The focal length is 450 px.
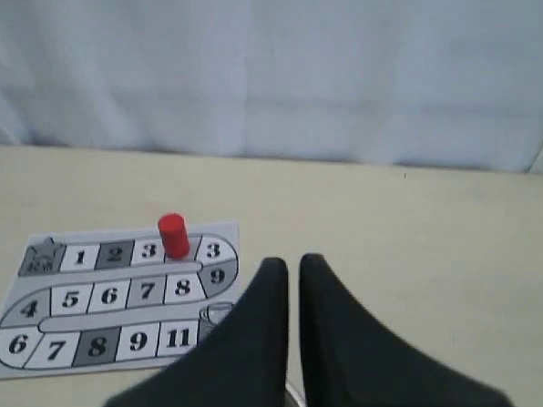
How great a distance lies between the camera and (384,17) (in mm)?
581

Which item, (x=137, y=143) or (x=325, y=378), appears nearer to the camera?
(x=325, y=378)

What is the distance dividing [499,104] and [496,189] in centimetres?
13.7

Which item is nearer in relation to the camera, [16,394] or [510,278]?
[16,394]

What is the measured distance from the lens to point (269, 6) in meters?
0.58

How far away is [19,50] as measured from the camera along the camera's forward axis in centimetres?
67.8

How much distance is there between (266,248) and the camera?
635 millimetres

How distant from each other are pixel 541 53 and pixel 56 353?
0.72 metres

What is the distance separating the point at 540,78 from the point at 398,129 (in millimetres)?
202

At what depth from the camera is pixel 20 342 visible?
0.54 m

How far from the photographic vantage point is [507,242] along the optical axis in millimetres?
637

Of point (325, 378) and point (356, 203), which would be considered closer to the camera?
point (325, 378)

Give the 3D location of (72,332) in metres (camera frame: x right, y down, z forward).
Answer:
(-0.237, 0.154, 0.549)

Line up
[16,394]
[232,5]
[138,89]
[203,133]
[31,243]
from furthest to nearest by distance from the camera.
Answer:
[203,133] > [138,89] > [31,243] > [232,5] > [16,394]

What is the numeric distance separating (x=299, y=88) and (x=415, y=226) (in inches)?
10.55

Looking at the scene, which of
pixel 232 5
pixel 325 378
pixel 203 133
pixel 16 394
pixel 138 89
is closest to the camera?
pixel 325 378

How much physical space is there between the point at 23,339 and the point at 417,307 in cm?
47.5

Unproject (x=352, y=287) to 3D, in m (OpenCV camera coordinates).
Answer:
(0.104, 0.108, 0.587)

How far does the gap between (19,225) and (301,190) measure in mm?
424

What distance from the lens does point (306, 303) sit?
97 millimetres

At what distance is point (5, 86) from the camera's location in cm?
73.0

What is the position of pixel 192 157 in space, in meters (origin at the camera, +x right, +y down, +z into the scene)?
(-0.137, -0.080, 0.781)

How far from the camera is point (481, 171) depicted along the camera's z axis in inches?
29.32
